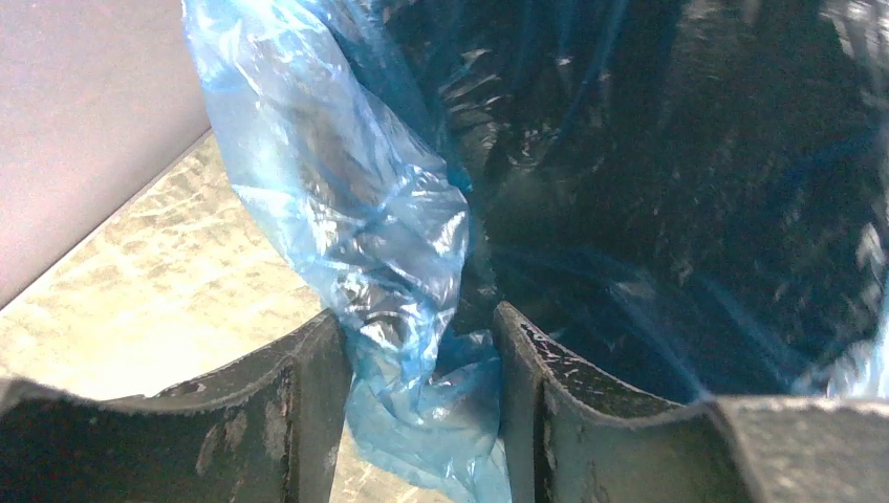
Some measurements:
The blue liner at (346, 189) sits 1.9 inches from the gripper's fingertips.
